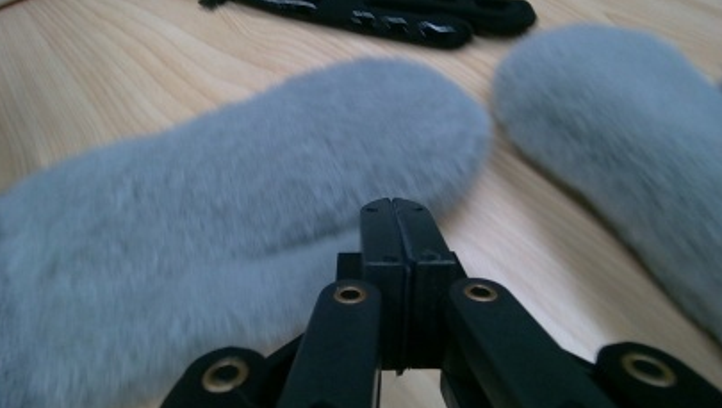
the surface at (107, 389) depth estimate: 9.7 cm
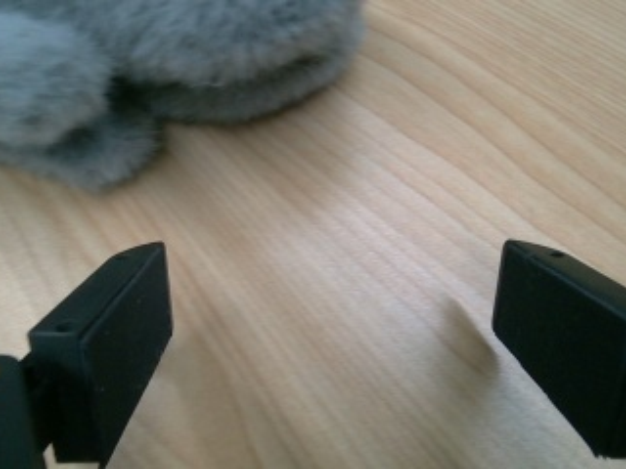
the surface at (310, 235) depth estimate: 12.0 cm
